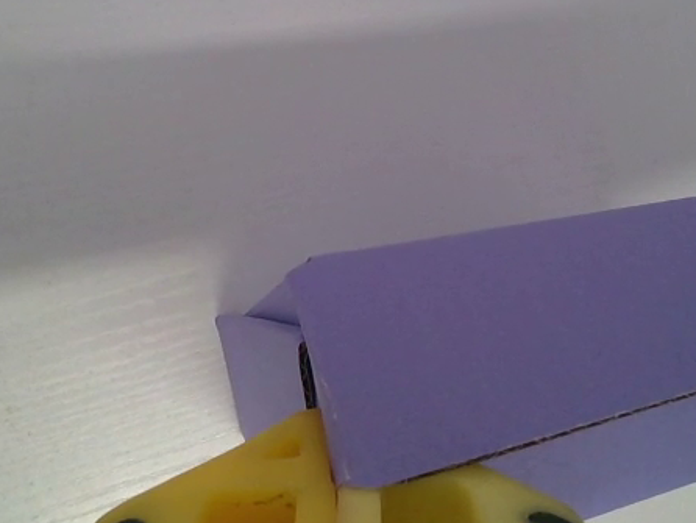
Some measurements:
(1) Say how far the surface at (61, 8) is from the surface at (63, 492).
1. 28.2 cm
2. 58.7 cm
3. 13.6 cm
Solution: 3.
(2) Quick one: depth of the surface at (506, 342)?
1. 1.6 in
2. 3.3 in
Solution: 2.
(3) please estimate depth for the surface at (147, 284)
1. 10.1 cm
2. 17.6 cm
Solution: 2.
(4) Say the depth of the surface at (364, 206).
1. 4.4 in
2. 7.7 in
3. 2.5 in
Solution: 2.
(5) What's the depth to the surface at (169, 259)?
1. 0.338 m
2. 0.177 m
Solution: 2.
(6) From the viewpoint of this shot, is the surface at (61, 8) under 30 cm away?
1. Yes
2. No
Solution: 1.
